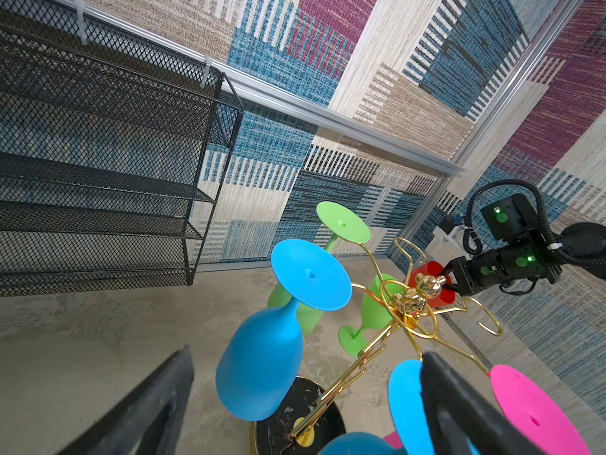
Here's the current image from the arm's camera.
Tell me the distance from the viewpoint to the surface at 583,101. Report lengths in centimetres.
61.6cm
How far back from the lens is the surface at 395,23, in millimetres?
465mm
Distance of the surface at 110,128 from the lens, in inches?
15.0in
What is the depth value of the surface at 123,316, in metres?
0.437m
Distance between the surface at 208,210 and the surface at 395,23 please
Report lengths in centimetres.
50.3cm
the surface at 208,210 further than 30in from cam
nope
